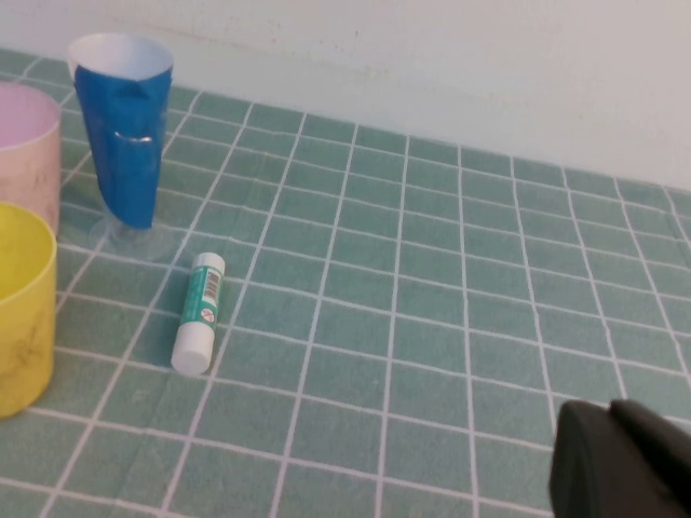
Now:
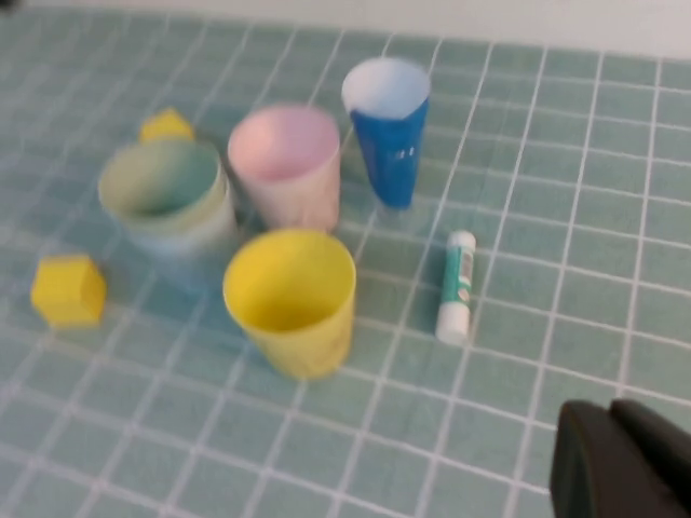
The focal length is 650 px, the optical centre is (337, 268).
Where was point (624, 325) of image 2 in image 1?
[384, 354]
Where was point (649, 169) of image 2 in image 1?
[401, 219]
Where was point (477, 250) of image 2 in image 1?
[227, 277]
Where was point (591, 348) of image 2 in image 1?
[352, 377]
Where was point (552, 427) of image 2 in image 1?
[313, 464]
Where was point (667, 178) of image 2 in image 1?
[418, 227]
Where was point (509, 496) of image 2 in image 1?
out of view
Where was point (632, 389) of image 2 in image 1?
[398, 417]
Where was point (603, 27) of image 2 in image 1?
[354, 98]
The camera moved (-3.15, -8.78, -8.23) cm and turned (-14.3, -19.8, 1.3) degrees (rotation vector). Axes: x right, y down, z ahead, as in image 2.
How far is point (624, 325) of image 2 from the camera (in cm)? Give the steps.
Same point in image 1: (384, 354)
Lens distortion: small
With the camera's turn undone = (384, 354) rotated by (14.3, 19.8, -1.3) degrees = (627, 186)
Parallax in y = 186 - 325 = -139 px
Pixels from centre = 186 - 268 = -82 px
Depth = (focal length * move down - pixels from centre * move ahead) / parallax = (650 * (-8.78) - (-82) * (-8.23)) / (-139) = (-5707 - 674.86) / (-139) = -6381.86 / (-139) = 45.9 cm
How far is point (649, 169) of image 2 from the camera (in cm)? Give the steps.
Same point in image 1: (401, 219)
Lens distortion: small
With the camera's turn undone = (401, 219) rotated by (14.3, 19.8, -1.3) degrees = (655, 28)
Parallax in y = 28 - 169 = -141 px
Pixels from centre = 28 - 268 = -240 px
Depth = (focal length * move down - pixels from centre * move ahead) / parallax = (650 * (-8.78) - (-240) * (-8.23)) / (-141) = (-5707 - 1975.2) / (-141) = -7682.2 / (-141) = 54.5 cm
